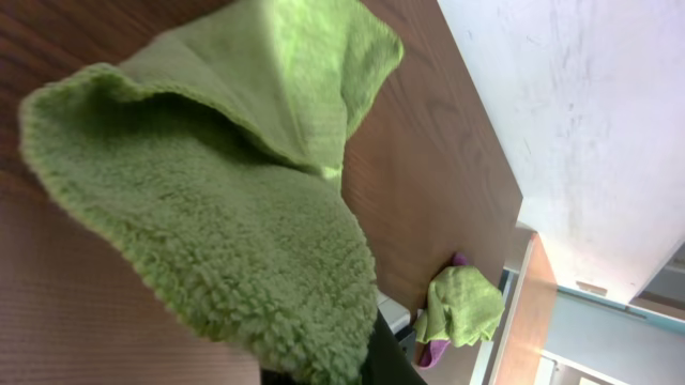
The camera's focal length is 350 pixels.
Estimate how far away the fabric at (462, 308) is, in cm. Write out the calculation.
Real size ≈ 13.4 cm
Edges: (450, 341), (477, 270)
Apparent size = √((477 - 450)² + (341 - 270)²) = 76 px
Distance = focal length × real size / apparent size = 350 × 13.4 / 76 = 61.7 cm
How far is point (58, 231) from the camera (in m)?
0.176
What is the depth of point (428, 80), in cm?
45.0
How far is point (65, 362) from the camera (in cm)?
19.0
